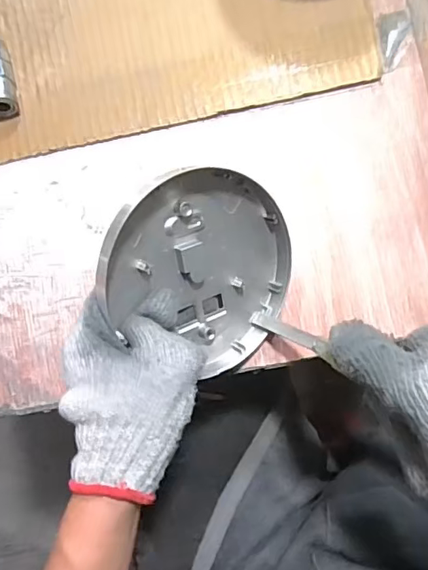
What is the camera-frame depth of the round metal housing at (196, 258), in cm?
34.3
